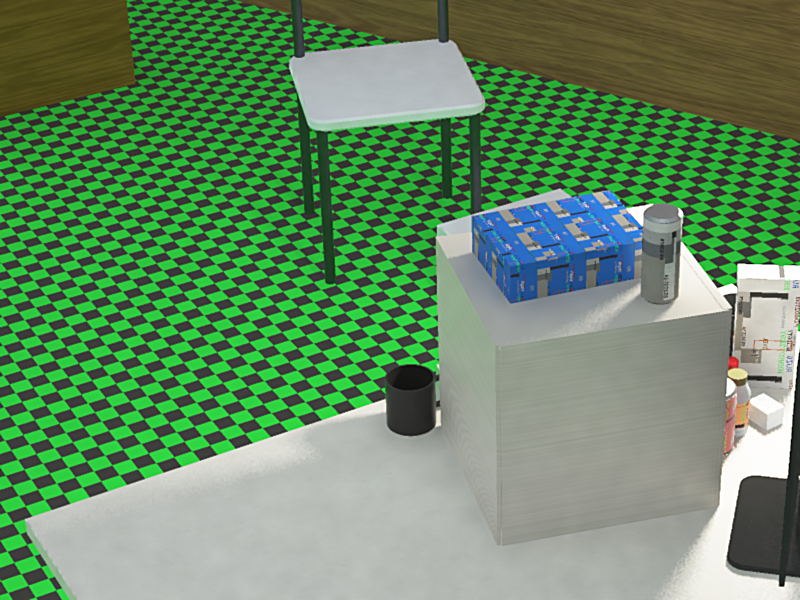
the mug at (411, 399) to the box at (558, 246) straight line = 0.4 metres
distance to the point at (179, 70) minus distance to the can at (661, 253) = 3.5 metres
camera range to the mug at (411, 399) = 3.0 metres
the point at (644, 415) depth = 2.8 metres
the box at (558, 246) depth = 2.8 metres
the block at (766, 412) camera depth = 3.1 metres
the point at (7, 228) depth = 5.4 metres
